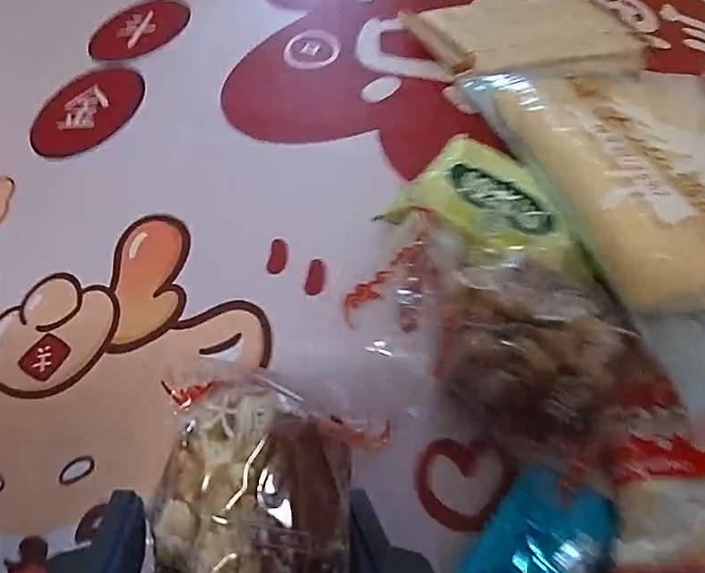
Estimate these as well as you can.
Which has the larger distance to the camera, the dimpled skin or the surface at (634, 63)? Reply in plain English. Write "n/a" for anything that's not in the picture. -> n/a
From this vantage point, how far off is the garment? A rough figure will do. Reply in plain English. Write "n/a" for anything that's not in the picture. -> n/a
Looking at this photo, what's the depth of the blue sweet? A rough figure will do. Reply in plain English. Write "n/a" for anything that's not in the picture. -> Around 11 cm.
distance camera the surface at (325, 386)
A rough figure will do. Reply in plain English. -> I'd say 16 cm.
